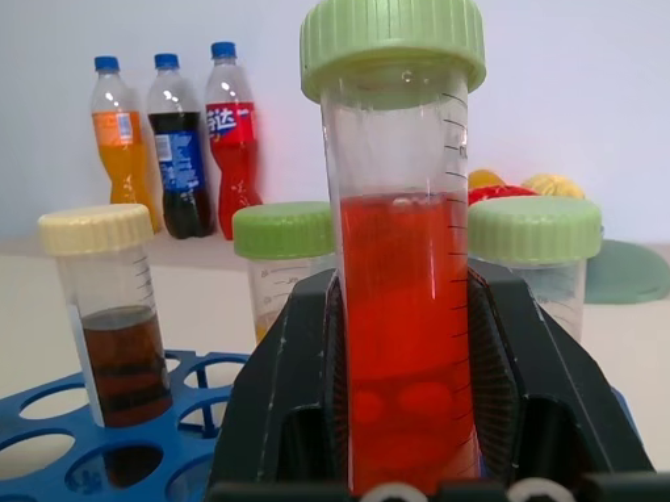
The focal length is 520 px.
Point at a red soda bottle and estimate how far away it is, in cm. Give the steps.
Location: (229, 107)
Edge pixels: (211, 142), (255, 138)
Span in the image = sqrt((255 - 211)^2 + (142 - 138)^2) = 44 px
Physical span: about 5.7 cm
Depth = focal length * physical span / span in the image = 520 * 5.7 / 44 = 67.4 cm
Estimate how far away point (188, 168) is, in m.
0.70
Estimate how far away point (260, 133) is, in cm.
69.2
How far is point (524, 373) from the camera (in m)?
0.07
